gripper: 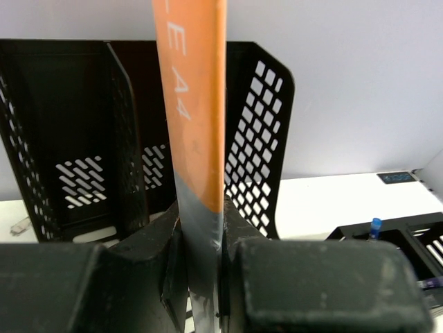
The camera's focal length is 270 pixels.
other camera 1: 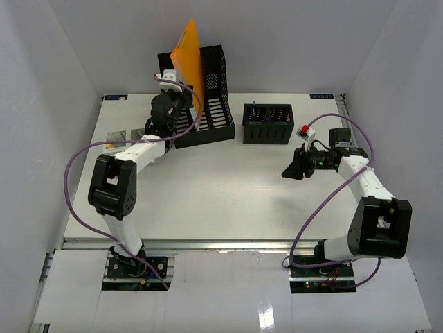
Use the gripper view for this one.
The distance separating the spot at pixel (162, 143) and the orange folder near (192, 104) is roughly 0.291 meters.
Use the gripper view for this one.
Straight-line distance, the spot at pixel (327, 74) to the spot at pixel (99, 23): 0.320 meters.
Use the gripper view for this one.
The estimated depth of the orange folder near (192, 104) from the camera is 0.067 meters.
